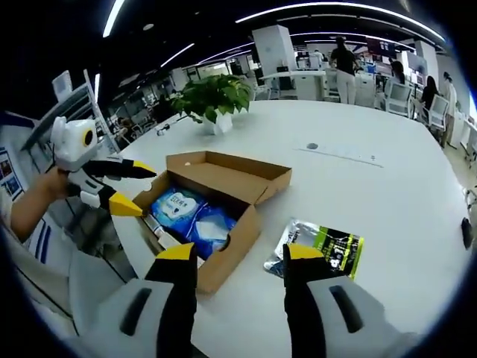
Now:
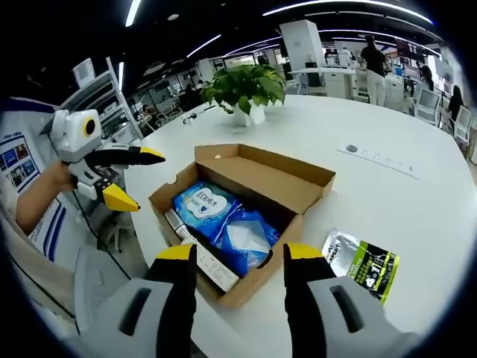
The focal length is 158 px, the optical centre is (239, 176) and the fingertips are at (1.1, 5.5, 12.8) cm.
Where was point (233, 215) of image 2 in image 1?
[200, 213]
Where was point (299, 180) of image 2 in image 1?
[255, 178]
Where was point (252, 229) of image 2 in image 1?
[216, 222]
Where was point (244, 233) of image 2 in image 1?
[210, 227]
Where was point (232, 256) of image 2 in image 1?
[200, 245]
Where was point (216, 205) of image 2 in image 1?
[186, 206]
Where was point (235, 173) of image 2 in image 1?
[201, 177]
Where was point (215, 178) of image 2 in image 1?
[185, 183]
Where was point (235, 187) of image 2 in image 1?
[202, 189]
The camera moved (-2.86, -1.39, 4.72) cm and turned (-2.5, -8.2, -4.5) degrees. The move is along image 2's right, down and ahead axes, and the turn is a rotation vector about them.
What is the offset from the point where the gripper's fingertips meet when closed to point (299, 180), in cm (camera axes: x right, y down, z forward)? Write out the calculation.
In image 1: (255, 178)
Lens distortion: too large to triangulate
Estimated depth ≈ 32.6 cm
Right of the camera ≈ 13.0 cm
Down from the camera ≈ 1.0 cm
Offset = (right, down, depth) - fingertips = (13.0, 1.0, 32.6) - (1.1, 5.5, 12.8) = (11.9, -4.5, 19.8) cm
Between the fingers? no
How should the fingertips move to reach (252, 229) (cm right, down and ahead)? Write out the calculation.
In image 1: (216, 222)
Lens distortion: too large to triangulate
Estimated depth ≈ 24.0 cm
Right of the camera ≈ 2.0 cm
Down from the camera ≈ 8.4 cm
Offset = (right, down, depth) - fingertips = (2.0, 8.4, 24.0) - (1.1, 5.5, 12.8) = (0.9, 2.9, 11.2) cm
Between the fingers? no
